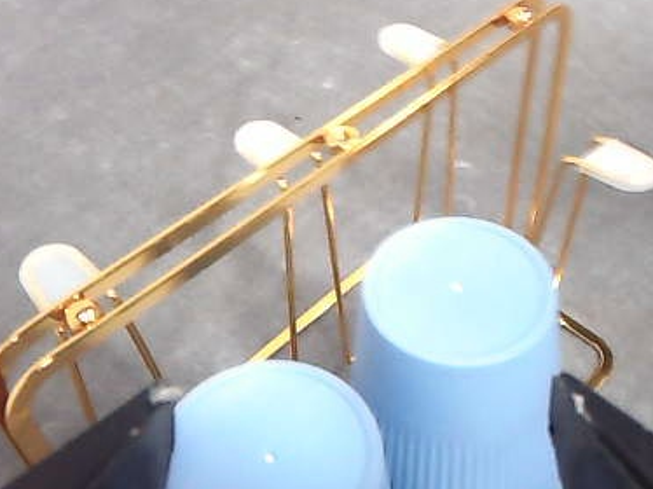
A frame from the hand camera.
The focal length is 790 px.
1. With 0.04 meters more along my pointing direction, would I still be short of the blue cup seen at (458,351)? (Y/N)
Y.
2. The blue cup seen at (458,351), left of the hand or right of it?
Right!
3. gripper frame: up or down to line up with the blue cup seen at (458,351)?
Down.
